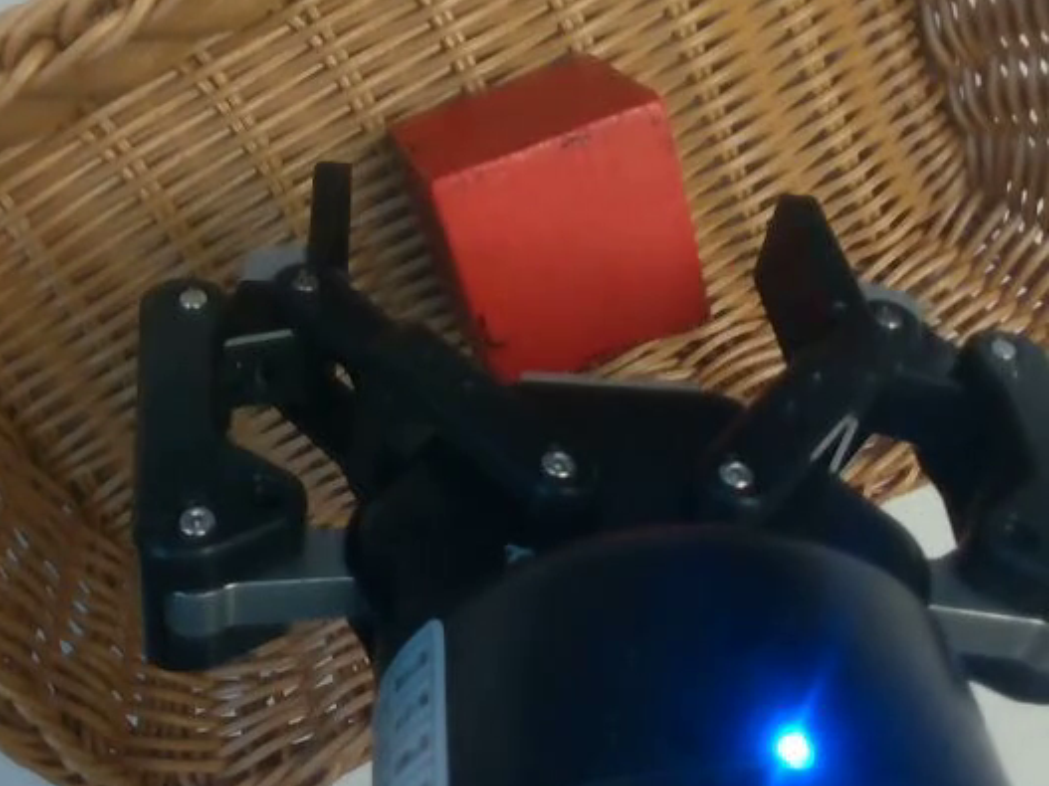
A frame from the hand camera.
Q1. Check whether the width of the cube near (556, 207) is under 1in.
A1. No.

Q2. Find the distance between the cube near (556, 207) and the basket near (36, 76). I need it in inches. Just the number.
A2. 4.0

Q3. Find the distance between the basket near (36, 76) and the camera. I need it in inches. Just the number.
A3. 8.8

